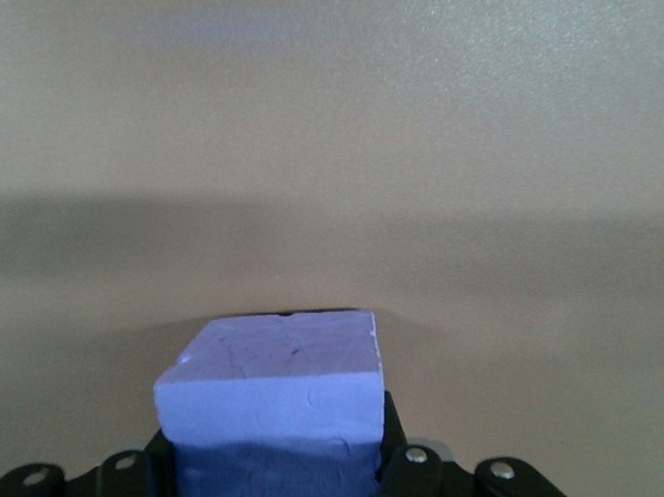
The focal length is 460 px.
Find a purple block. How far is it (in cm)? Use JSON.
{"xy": [271, 400], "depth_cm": 12.1}
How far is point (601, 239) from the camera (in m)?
0.173
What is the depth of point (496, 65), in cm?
15.7
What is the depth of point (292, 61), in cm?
15.5
